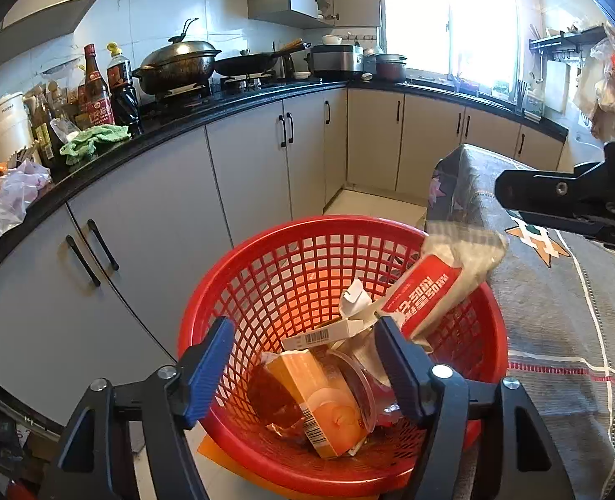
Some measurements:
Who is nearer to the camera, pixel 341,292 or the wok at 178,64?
pixel 341,292
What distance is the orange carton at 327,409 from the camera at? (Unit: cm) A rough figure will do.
18 cm
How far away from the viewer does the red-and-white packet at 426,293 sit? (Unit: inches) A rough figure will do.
6 in
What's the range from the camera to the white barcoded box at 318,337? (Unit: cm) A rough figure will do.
20 cm
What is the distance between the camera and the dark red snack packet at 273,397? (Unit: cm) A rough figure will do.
18 cm
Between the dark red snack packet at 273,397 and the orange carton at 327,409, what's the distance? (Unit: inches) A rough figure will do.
2 in
